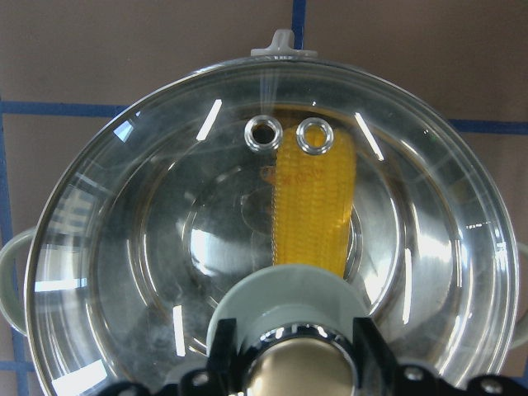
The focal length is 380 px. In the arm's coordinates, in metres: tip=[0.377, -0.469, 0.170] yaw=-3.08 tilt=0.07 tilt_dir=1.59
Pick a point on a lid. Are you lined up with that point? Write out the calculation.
Lid: pixel (261, 161)
Spot straight below the gripper: (294, 338)
Gap right in the picture ≈ -0.015 m
Gap up in the picture ≈ 0.066 m
Picture right, in the arm's axes = (cos(yaw), sin(yaw)) = (cos(-3.08), sin(-3.08)) = (-0.998, -0.062)
Picture up, in the arm's axes = (-sin(yaw), cos(yaw)) = (0.062, -0.998)
Move = gap right * picture right + gap up * picture up = -0.015 * (-0.998, -0.062) + 0.066 * (0.062, -0.998) = (0.019, -0.065) m
Target = tip + move = (0.377, -0.469) + (0.019, -0.065) = (0.396, -0.534) m
Length of the move = sqrt(0.019^2 + (-0.065)^2) = 0.068 m
Lined up (within 0.02 m)? 0.068 >= 0.02, so no
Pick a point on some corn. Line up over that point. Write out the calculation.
Corn: pixel (314, 185)
Spot straight below the gripper: (294, 338)
Gap right in the picture ≈ 0.018 m
Gap up in the picture ≈ 0.055 m
Picture right, in the arm's axes = (cos(yaw), sin(yaw)) = (cos(-3.08), sin(-3.08)) = (-0.998, -0.062)
Picture up, in the arm's axes = (-sin(yaw), cos(yaw)) = (0.062, -0.998)
Move = gap right * picture right + gap up * picture up = 0.018 * (-0.998, -0.062) + 0.055 * (0.062, -0.998) = (-0.015, -0.056) m
Target = tip + move = (0.377, -0.469) + (-0.015, -0.056) = (0.362, -0.525) m
Length of the move = sqrt((-0.015)^2 + (-0.056)^2) = 0.058 m
Already lined up (within 0.02 m)? 0.058 >= 0.02, so no
